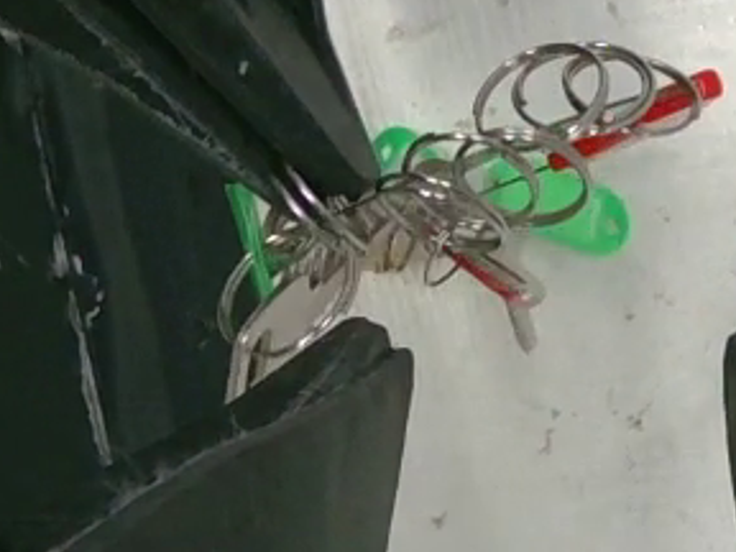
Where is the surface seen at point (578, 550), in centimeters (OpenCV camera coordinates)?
(6.8, 8.8, 35.5)

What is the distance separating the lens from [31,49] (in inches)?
15.44

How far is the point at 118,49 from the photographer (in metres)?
0.164

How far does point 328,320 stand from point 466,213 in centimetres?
2.9

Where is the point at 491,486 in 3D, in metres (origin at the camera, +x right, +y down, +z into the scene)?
(0.041, 0.068, 0.362)

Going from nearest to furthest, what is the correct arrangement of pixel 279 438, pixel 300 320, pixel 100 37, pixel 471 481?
pixel 279 438 < pixel 100 37 < pixel 300 320 < pixel 471 481

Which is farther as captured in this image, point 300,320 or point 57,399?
point 57,399

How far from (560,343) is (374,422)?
8.73 inches

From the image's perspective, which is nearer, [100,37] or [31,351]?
[100,37]

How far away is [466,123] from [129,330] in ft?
0.434

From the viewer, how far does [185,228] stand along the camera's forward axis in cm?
38.3

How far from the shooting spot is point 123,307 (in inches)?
15.39

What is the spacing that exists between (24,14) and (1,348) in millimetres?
261

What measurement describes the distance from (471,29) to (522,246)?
71 mm

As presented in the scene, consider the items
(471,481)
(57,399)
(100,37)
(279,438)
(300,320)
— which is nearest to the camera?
(279,438)

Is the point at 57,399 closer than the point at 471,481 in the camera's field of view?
No

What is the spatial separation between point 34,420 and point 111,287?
0.172ft

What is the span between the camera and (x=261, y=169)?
0.590ft

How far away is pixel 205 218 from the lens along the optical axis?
0.381 metres

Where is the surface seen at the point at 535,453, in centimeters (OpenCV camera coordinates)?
(5.4, 5.7, 35.7)

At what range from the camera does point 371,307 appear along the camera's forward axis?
368 millimetres

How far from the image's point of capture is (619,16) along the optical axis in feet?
1.110

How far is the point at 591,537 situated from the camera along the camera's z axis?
0.354 metres
